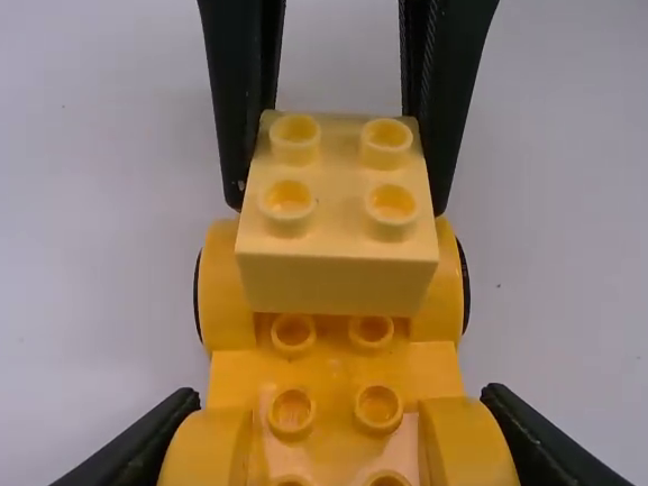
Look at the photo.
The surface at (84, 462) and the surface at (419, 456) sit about 2.1 inches from each other.
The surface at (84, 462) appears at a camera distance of 2.5 inches.
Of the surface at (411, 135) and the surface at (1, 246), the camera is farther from the surface at (1, 246).
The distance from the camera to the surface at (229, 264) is 3.6 inches.
